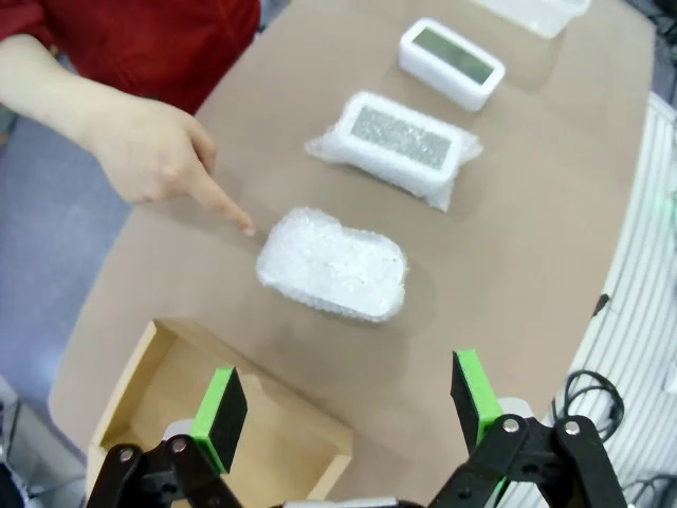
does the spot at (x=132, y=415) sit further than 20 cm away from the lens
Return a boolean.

true

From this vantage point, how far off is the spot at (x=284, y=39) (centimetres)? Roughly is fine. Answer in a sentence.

From where the picture was taken, the spot at (x=284, y=39) is about 50 cm away.

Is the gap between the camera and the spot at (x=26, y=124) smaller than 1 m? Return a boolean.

false

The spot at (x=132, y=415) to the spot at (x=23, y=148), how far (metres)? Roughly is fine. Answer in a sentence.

In the real scene, the spot at (x=132, y=415) and the spot at (x=23, y=148) are separated by 2.05 m, point to point.

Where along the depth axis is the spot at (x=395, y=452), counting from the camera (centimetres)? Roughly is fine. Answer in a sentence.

In this image, the depth of the spot at (x=395, y=452) is roughly 41 cm.

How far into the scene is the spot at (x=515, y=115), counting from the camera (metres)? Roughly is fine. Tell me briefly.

The spot at (x=515, y=115) sits 0.47 m from the camera.

